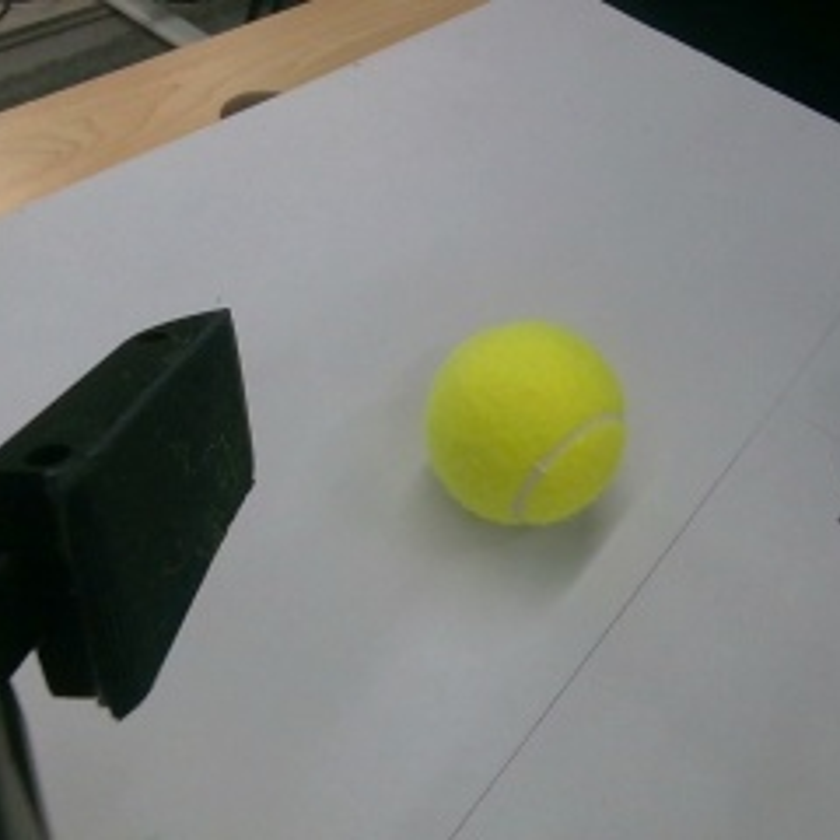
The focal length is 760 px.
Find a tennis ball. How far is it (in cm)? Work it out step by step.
Location: (526, 421)
Edges: (525, 323), (525, 526)
Size in pixels = 526 - 323 = 203 px
Real size ≈ 6.3 cm
Depth = focal length · real size / size in pixels = 760 · 6.3 / 203 = 23.6 cm
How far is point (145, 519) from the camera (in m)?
0.075
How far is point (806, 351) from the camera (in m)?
0.346
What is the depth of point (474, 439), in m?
0.224
